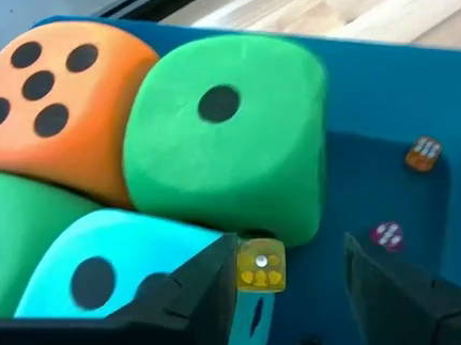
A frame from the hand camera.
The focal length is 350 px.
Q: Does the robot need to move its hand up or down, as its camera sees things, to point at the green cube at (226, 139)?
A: Up
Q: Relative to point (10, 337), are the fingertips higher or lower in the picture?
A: Higher
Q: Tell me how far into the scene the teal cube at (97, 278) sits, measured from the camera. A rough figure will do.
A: 12 cm
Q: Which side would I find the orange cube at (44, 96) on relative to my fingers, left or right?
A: Left
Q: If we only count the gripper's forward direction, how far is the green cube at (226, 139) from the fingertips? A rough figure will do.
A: 3 cm
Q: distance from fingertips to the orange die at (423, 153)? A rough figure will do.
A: 11 cm
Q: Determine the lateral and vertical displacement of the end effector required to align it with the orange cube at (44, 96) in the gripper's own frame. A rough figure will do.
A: Left by 11 cm and up by 4 cm
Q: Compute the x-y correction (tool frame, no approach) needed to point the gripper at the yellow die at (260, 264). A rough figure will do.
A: Left by 1 cm and down by 0 cm
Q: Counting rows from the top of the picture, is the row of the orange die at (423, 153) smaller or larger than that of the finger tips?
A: Smaller
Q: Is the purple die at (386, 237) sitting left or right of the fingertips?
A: Right
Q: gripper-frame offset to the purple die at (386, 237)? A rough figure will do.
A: Right by 5 cm, down by 3 cm and forward by 6 cm
